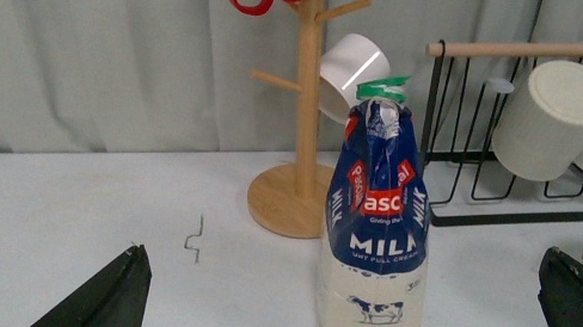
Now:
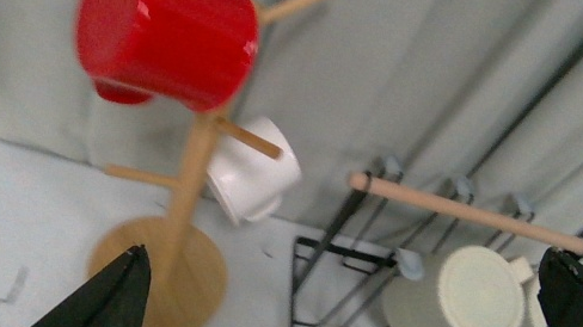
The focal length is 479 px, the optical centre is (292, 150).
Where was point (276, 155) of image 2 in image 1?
[370, 5]
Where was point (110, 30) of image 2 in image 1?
out of view
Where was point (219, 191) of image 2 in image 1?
[333, 86]
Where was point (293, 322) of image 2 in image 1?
[426, 203]
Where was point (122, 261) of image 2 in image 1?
on the gripper
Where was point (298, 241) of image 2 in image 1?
hidden
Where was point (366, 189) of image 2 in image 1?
[443, 53]
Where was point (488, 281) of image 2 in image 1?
[571, 80]
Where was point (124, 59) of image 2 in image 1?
out of view
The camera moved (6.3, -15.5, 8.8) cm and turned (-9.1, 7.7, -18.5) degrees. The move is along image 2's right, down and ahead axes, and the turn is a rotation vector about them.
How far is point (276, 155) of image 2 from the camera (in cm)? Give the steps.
Same point in image 1: (370, 5)
Lens distortion: small
With the camera's turn undone = (370, 5) rotated by (9.1, -7.7, 18.5) degrees = (364, -54)
Shift in y = -54 - 155 = -209 px
Pixels from centre = -54 - 150 = -204 px
Depth = (focal length · move down - pixels from centre · move ahead) / shift = (479 · (-15.5) - (-204) · 8.8) / (-209) = (-7424.5 - (-1795.2)) / (-209) = -5629.3 / (-209) = 26.9 cm
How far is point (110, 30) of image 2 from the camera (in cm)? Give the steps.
Same point in image 1: out of view, so can't triangulate
Estimated depth ≈ 21.8 cm
